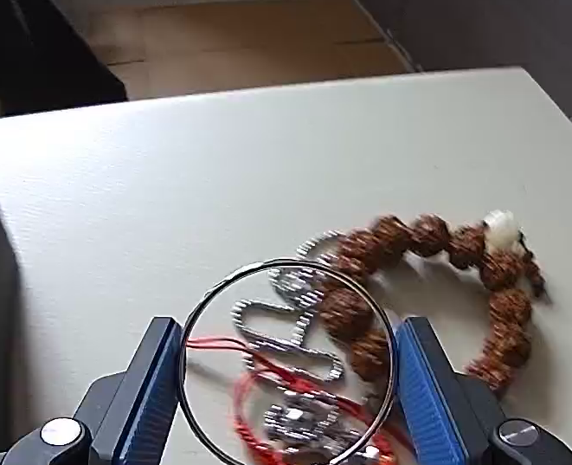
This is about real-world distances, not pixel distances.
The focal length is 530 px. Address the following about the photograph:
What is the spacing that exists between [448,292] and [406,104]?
125 millimetres

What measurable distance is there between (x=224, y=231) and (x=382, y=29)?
3.634 feet

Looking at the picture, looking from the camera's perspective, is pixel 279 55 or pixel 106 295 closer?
pixel 106 295

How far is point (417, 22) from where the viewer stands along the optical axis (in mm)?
1041

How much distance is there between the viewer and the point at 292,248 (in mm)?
226

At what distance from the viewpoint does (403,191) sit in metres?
0.252

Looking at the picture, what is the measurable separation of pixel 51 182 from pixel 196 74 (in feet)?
2.772

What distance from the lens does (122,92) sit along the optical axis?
87.7 cm

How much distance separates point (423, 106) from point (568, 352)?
16.2cm

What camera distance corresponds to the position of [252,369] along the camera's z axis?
189mm

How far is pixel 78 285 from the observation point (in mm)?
203

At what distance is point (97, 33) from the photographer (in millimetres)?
1101

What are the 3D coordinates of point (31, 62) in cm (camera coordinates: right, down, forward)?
(-34.8, -22.6, 64.0)

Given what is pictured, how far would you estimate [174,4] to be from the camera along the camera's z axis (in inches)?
46.98

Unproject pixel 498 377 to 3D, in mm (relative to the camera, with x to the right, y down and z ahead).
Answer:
(77, 54, 179)

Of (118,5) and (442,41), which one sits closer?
(442,41)

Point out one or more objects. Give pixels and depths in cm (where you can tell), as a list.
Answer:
- brown bead bracelet [508,309]
- thin silver bangle [283,263]
- white table [283,153]: 26.1 cm
- silver chain [283,344]

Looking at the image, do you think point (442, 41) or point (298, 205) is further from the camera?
point (442, 41)
